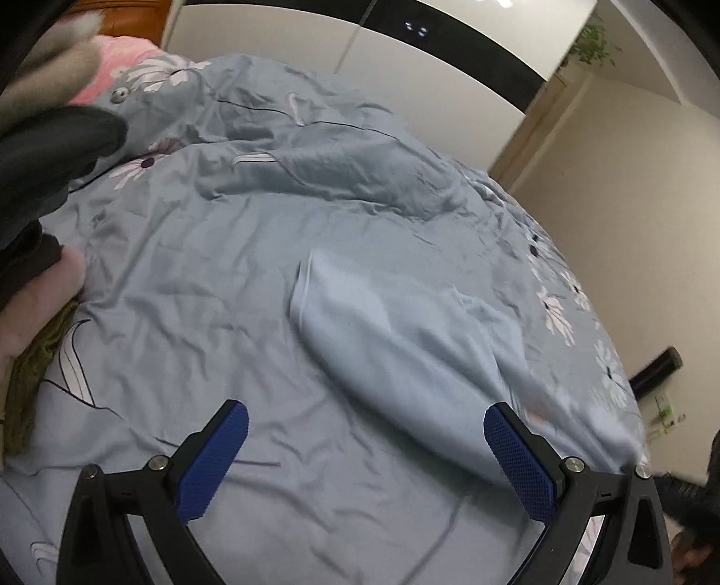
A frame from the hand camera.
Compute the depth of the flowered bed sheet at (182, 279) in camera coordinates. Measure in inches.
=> 11 inches
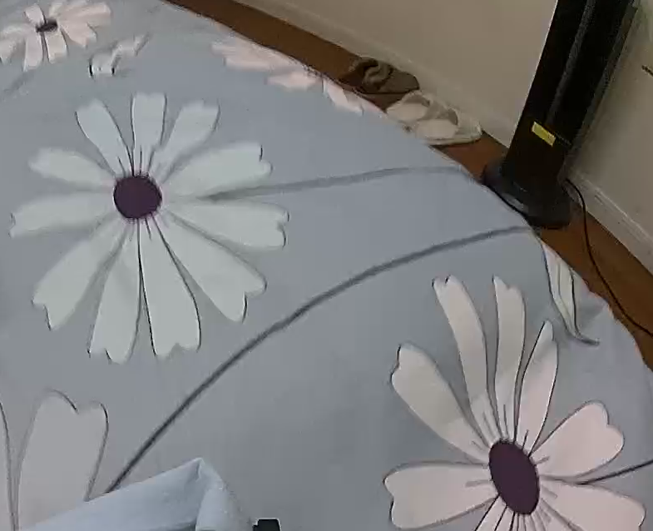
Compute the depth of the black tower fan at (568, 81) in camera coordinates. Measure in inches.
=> 40 inches
